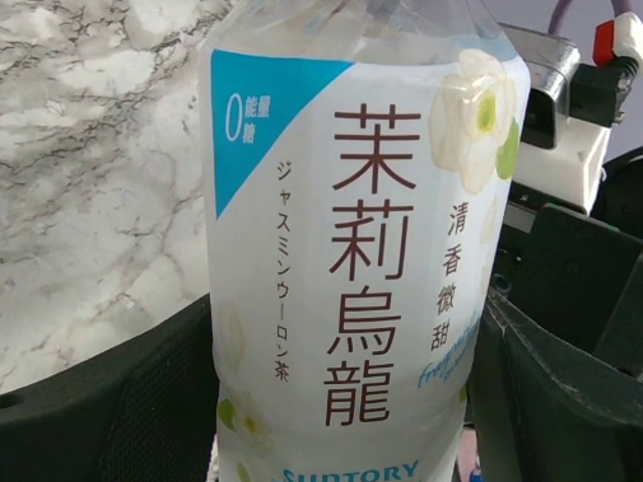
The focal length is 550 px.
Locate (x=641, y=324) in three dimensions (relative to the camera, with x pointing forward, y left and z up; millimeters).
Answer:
(178, -109, -29)

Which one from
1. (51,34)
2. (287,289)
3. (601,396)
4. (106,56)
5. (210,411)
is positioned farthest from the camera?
(106,56)

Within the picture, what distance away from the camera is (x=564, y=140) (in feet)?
0.662

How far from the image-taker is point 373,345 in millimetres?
98

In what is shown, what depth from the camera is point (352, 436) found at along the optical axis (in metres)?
0.107

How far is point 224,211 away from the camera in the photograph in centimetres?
9.6

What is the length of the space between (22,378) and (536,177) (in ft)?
0.885

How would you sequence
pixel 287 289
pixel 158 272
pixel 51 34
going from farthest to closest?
pixel 158 272, pixel 51 34, pixel 287 289

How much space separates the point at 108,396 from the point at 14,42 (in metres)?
0.284

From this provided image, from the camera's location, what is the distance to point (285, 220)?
0.293 ft

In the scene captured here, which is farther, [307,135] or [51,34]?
[51,34]

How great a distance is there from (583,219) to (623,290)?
29 mm

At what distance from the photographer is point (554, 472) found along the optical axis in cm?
7.3

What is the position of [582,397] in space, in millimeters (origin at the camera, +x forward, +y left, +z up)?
(72, -35, -21)

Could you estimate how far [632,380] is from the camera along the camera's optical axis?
0.080 m

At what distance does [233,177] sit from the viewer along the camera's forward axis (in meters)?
0.091

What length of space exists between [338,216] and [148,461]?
5.0 cm

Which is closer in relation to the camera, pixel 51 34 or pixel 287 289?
pixel 287 289

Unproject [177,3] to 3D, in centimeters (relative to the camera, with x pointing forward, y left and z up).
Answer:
(40.3, 10.2, 17.1)

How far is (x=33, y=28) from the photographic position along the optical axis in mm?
310

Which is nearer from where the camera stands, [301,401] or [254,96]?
[254,96]

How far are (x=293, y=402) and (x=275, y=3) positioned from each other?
0.230 feet

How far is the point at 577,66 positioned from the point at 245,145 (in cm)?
14.6
